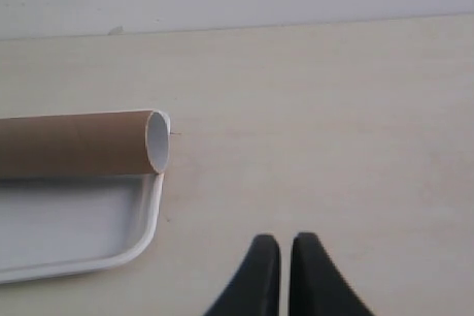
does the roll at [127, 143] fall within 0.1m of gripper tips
nope

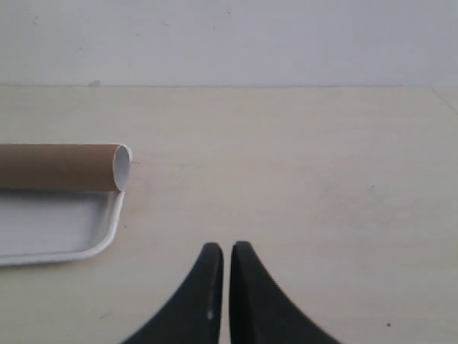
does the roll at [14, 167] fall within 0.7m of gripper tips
yep

